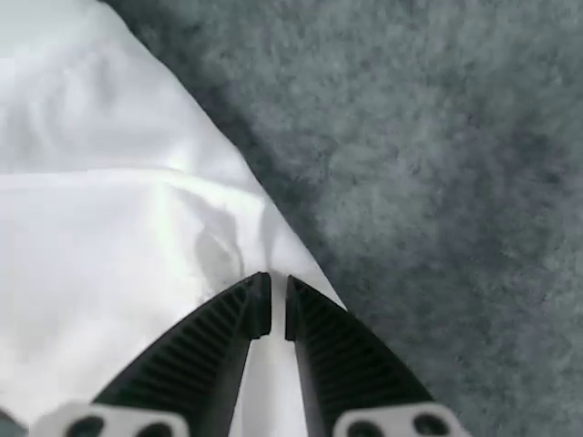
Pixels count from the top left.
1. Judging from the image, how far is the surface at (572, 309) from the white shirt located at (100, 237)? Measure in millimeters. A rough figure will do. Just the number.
185
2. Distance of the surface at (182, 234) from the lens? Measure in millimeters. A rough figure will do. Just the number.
139
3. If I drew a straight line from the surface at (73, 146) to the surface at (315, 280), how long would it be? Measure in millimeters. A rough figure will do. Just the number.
91
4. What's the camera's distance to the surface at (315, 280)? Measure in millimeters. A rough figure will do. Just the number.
146
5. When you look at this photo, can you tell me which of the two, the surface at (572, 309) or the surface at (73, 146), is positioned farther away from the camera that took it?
surface at (572, 309)
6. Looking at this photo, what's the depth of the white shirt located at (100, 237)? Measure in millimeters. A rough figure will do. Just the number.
138
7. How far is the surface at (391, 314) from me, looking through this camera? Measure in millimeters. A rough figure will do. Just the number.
164
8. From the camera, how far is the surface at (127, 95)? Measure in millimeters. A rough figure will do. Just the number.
130
